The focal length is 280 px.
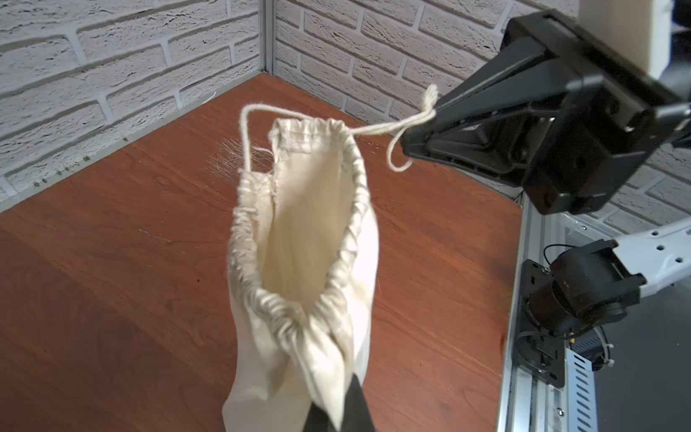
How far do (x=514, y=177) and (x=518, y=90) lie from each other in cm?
5.2

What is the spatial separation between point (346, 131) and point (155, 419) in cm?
34.8

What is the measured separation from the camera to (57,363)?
0.296 meters

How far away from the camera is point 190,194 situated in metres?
0.464

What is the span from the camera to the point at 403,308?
1.378ft

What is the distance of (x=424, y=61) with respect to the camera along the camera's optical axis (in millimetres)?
602

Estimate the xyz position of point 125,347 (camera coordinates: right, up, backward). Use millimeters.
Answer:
(-257, -143, -318)

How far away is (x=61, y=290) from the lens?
0.340 metres

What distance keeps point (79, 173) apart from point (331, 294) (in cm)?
56.0

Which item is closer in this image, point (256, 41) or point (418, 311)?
point (418, 311)

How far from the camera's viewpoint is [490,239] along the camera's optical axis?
21.34 inches

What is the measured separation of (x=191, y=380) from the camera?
313 mm

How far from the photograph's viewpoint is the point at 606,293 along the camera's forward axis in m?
0.339

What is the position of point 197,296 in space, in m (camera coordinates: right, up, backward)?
(-0.197, -0.100, -0.370)

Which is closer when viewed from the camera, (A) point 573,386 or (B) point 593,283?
(B) point 593,283

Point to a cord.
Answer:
(377, 129)

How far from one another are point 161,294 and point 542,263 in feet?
2.070

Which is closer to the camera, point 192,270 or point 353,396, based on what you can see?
point 353,396
